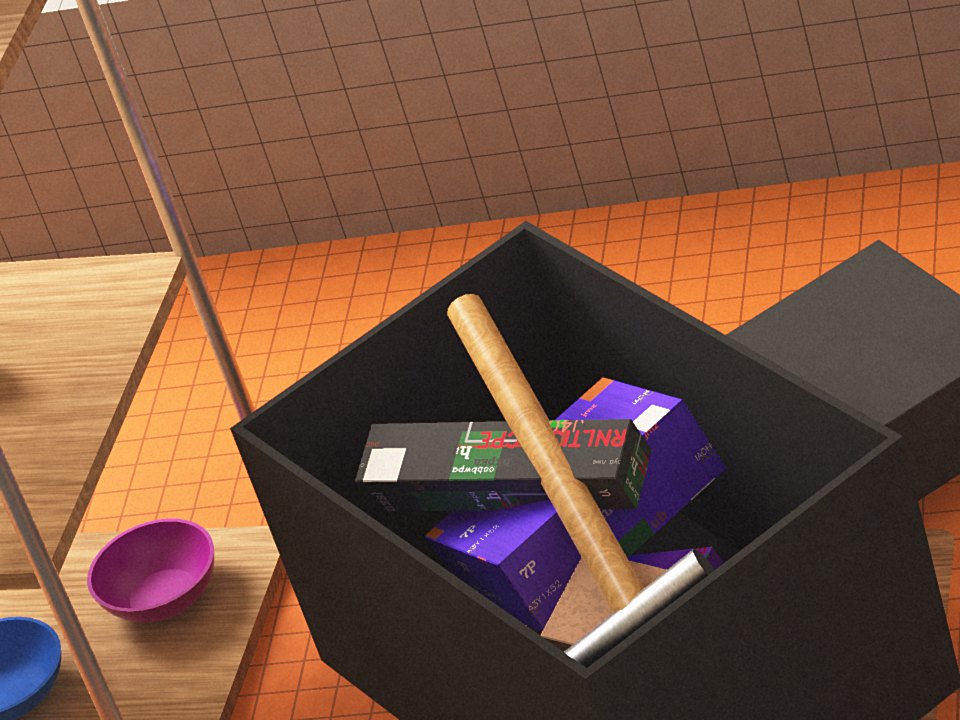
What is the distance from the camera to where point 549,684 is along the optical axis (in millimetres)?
2198

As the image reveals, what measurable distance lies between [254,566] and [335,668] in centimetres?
12.8

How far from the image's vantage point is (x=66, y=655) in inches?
102.25

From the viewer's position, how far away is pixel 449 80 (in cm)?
280.5

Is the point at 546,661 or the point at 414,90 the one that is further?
the point at 414,90

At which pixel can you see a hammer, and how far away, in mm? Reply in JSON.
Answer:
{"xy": [570, 493], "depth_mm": 2320}

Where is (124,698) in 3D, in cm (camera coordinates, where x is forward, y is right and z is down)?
(254.6, -24.9, 23.7)

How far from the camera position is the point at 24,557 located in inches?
89.63

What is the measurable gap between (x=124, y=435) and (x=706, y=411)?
56.4 centimetres

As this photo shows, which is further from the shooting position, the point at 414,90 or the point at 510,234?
the point at 414,90

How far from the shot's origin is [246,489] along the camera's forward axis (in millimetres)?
2711

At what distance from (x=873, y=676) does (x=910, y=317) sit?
1.090ft

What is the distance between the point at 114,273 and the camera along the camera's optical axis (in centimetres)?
248.7

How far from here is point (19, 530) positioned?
2.230 meters

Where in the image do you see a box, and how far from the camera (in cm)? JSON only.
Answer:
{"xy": [496, 465], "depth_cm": 236.1}

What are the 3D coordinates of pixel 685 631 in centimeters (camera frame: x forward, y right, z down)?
(218.1, 12.3, 16.3)

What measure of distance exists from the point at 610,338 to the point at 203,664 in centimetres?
37.0

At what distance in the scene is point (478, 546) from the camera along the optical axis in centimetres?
236.1

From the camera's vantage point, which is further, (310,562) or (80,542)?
(80,542)
